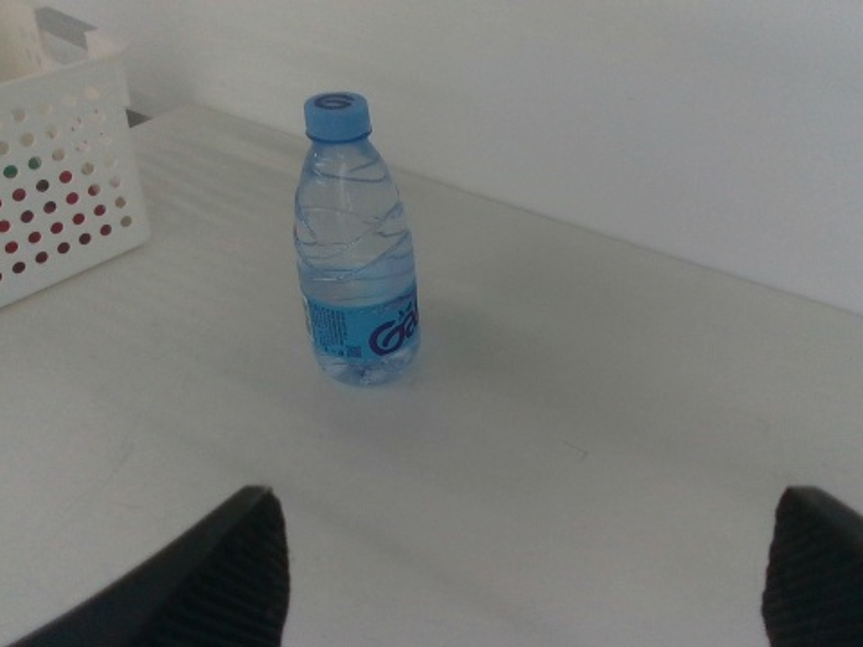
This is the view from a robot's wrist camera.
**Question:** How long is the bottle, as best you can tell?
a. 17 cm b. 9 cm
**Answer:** a.

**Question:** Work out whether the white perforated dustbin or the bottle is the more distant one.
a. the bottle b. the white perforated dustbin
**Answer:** b.

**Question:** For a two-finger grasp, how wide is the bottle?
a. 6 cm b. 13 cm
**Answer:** a.

